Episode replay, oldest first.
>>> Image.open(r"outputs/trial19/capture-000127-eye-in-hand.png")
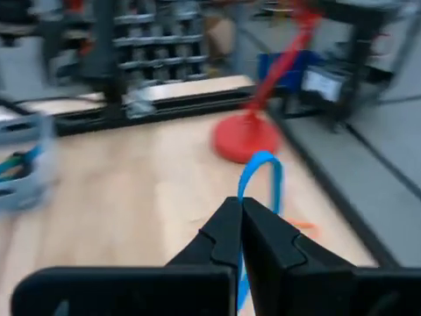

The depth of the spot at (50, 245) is 0.443 m.
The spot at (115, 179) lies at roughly 0.551 m from the camera.
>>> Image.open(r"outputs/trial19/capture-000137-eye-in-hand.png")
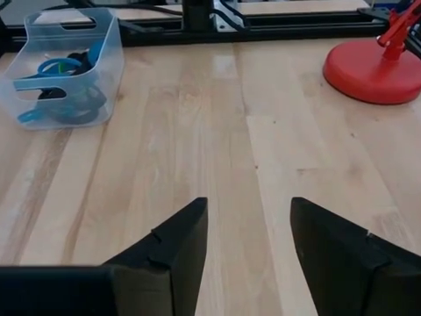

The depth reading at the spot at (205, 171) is 0.328 m.
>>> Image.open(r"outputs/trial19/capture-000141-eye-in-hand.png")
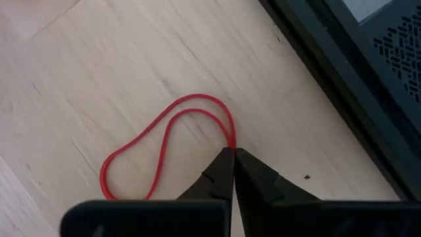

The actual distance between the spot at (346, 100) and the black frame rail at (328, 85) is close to 0.009 m.
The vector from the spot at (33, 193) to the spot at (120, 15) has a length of 0.094 m.
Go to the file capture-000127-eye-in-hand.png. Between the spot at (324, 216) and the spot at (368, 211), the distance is 1.241 m.
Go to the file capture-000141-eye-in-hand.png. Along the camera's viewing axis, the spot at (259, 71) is 0.096 m out.
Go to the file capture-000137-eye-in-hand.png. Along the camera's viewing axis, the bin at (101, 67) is 0.361 m out.
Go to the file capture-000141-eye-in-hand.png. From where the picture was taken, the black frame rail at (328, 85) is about 0.093 m away.
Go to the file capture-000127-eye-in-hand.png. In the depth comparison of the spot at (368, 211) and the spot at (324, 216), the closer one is the spot at (324, 216).
